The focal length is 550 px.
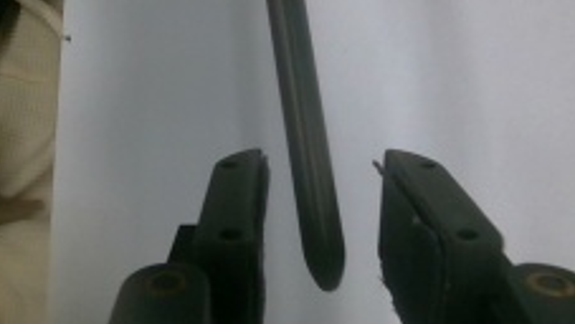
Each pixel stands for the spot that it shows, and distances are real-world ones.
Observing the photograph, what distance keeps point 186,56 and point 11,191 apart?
13.9 cm

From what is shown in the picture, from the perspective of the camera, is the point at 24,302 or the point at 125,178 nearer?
the point at 125,178

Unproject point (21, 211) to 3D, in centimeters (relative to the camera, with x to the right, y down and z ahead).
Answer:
(-12.5, 2.3, 25.5)

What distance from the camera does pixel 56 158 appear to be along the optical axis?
17.8 centimetres

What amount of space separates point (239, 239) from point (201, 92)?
0.336 ft

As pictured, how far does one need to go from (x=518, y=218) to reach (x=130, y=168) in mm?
119

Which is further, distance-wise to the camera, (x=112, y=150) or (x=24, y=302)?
(x=24, y=302)

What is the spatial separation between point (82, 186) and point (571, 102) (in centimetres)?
15.2

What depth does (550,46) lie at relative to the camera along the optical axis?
0.533ft

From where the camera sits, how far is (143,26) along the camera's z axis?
0.176 m

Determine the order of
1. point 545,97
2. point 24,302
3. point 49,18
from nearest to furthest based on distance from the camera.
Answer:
point 545,97
point 24,302
point 49,18

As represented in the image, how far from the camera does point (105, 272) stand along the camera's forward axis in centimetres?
17.5

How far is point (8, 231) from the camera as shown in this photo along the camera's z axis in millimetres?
245

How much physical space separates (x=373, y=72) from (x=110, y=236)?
98 millimetres

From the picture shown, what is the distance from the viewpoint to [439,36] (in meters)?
0.166

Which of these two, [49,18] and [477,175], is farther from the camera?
[49,18]

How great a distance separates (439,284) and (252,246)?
0.084 feet

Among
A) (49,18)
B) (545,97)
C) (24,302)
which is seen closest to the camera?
(545,97)

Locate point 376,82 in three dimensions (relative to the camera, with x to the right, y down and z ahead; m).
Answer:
(0.027, -0.024, 0.168)

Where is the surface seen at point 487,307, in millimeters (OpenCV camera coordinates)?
(26, 19, 71)

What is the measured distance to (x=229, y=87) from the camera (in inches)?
6.80

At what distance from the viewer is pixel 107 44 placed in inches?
6.99

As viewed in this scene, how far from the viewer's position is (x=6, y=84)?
0.263 meters
